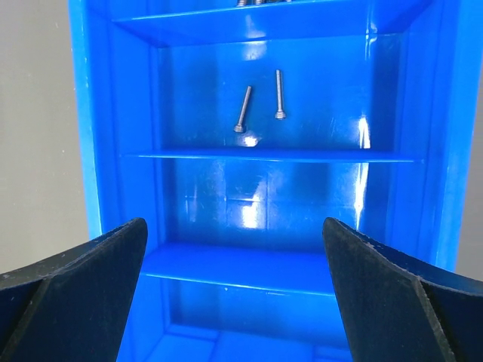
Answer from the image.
Looking down the gripper's axis, how far ahead of the tips is the blue tray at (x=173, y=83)? 0.131 meters
The blue tray, left or right of the fingertips, and how much? Left: 0.049 meters
